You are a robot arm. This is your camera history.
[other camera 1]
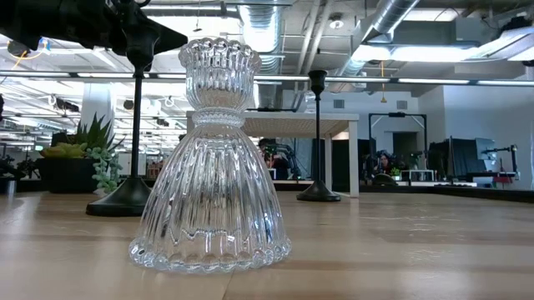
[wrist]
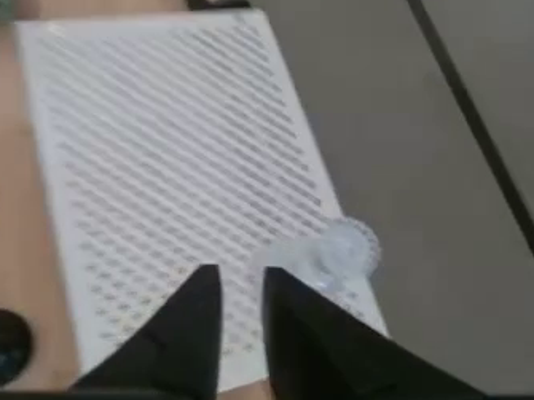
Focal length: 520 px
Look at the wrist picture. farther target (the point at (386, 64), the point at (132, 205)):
the point at (386, 64)
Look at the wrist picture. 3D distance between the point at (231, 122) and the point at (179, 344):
38.0 cm
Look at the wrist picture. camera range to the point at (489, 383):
165.4 cm
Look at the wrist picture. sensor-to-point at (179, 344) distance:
6.9 cm
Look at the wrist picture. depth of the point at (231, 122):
43.9 cm
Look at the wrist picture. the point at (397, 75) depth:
205.5 cm
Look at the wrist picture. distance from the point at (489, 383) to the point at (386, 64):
116.2 cm
